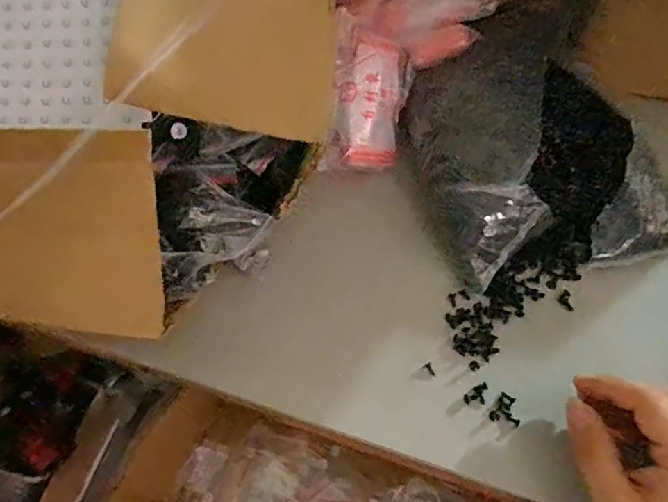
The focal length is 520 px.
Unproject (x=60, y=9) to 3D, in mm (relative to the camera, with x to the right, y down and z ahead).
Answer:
(-165, -145, 310)

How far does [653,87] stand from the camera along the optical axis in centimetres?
40.2

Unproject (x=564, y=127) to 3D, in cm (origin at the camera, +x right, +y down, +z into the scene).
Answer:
(16.6, -8.8, 37.0)

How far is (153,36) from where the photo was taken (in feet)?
0.910

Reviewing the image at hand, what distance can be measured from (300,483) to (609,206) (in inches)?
13.72

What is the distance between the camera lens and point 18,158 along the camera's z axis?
0.279 meters

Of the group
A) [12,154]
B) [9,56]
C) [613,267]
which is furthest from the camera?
[613,267]

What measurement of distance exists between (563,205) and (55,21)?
35.5cm

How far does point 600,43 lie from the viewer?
0.396 meters

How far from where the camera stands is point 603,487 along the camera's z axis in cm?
28.5

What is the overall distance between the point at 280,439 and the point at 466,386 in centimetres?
22.3

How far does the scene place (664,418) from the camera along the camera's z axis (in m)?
0.275

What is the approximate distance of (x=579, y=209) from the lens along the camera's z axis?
1.208ft

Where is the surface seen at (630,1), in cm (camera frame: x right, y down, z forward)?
(21.7, -18.2, 37.8)

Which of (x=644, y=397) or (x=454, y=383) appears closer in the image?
(x=644, y=397)

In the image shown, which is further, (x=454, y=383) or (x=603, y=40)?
(x=603, y=40)

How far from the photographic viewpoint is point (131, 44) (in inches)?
10.73

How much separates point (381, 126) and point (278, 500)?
1.104 feet

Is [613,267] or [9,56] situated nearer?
[9,56]

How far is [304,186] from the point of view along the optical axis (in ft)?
1.290

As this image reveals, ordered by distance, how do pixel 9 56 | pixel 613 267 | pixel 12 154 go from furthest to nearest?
pixel 613 267
pixel 9 56
pixel 12 154

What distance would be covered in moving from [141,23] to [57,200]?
0.356 feet

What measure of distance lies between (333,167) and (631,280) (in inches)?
9.16
